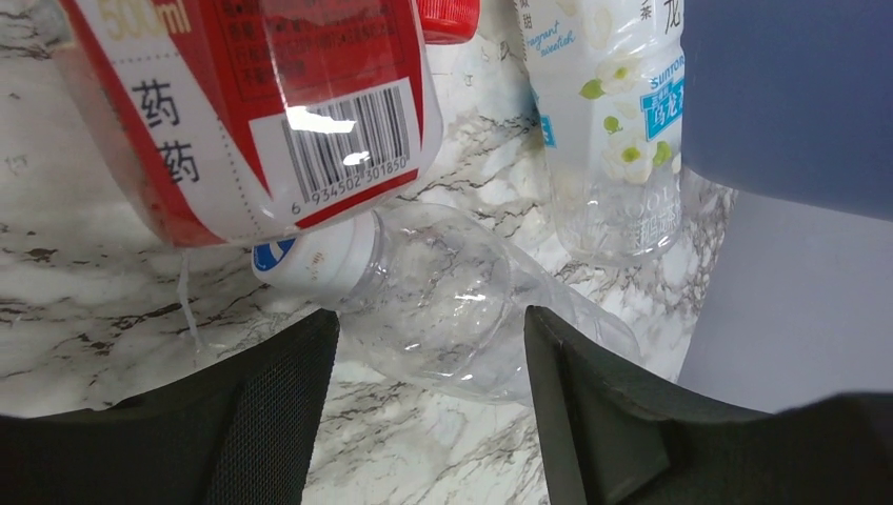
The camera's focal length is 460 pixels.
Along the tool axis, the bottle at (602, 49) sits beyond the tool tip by 3 in.
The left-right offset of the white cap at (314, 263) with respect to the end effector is 1 in left.
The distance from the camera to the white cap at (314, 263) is 4 in.
